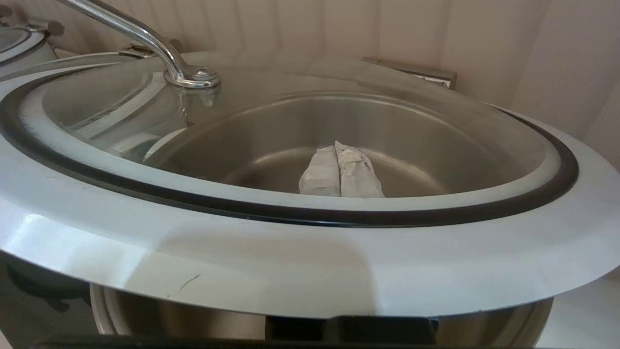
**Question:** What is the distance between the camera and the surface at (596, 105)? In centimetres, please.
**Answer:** Approx. 28.1 cm

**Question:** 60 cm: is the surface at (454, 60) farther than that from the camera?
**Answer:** No

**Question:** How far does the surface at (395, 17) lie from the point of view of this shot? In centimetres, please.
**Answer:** Approx. 34.1 cm

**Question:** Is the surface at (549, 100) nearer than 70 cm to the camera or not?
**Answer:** Yes

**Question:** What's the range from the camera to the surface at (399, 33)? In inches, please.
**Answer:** Approx. 13.8 in

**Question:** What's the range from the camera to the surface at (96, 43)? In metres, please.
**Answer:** Approx. 0.775 m

